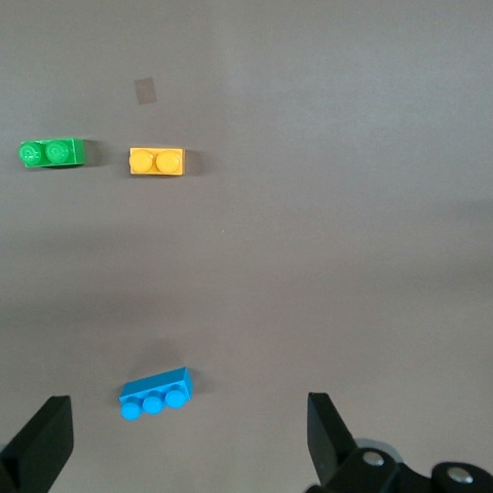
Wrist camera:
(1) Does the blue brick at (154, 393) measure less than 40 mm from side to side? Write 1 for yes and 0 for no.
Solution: 0
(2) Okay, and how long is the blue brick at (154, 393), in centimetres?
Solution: Approximately 10.1 cm.
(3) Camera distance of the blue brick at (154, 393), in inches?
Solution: Approximately 21.6 in.
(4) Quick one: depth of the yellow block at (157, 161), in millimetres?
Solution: Approximately 469 mm.
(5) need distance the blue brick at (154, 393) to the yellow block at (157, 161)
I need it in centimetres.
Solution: Approximately 31.3 cm.
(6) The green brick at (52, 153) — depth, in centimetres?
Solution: Approximately 45.7 cm.
